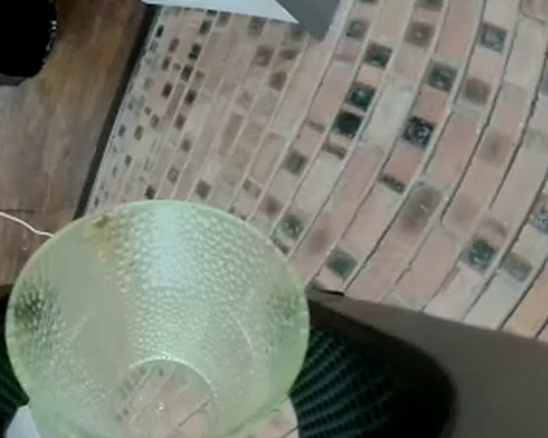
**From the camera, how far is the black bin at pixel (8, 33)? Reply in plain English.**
The black bin at pixel (8, 33) sits 46.3cm from the camera.

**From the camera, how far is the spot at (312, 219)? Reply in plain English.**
The spot at (312, 219) sits 60.3cm from the camera.

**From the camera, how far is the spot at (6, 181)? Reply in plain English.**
The spot at (6, 181) sits 81.7cm from the camera.

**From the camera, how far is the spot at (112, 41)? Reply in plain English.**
The spot at (112, 41) sits 82.7cm from the camera.

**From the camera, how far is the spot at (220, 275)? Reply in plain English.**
The spot at (220, 275) sits 9.7cm from the camera.

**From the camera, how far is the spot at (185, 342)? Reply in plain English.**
The spot at (185, 342) sits 10.2cm from the camera.

